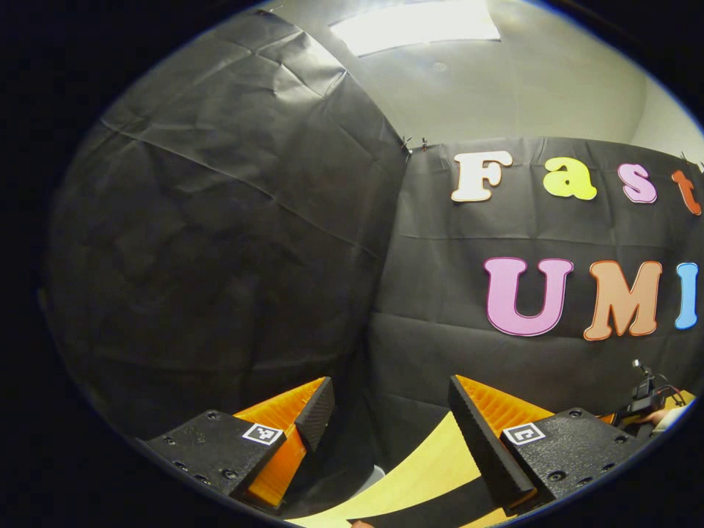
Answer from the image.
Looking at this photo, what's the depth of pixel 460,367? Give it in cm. 66.5 cm
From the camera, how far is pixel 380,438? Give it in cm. 75.1 cm
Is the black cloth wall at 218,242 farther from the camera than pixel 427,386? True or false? false
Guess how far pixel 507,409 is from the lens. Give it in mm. 75 mm
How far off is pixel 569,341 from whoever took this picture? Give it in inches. 17.6 in
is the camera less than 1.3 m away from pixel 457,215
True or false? true
